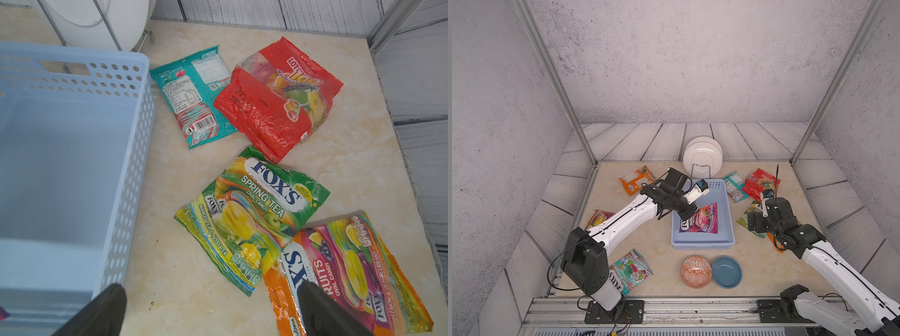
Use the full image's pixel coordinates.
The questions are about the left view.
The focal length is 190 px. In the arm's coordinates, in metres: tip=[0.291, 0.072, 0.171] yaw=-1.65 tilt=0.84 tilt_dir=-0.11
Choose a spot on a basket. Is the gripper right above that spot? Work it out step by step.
Basket: pixel (139, 130)
Going straight down, the gripper lands at: (209, 270)
Offset right in the picture ≈ -0.090 m
Offset up in the picture ≈ 0.148 m
Picture right, in the arm's axes = (cos(yaw), sin(yaw)) = (cos(-1.65), sin(-1.65)) = (-0.079, -0.997)
Picture up, in the arm's axes = (-sin(yaw), cos(yaw)) = (0.997, -0.079)
Move = offset right × picture right + offset up × picture up = -0.090 × (-0.079, -0.997) + 0.148 × (0.997, -0.079) = (0.155, 0.078) m
New position = tip + move = (0.291, 0.072) + (0.155, 0.078) = (0.446, 0.150) m
Length of the move = √(0.155² + 0.078²) = 0.174 m
Lined up (within 0.02 m)? 0.174 ≥ 0.02, so no
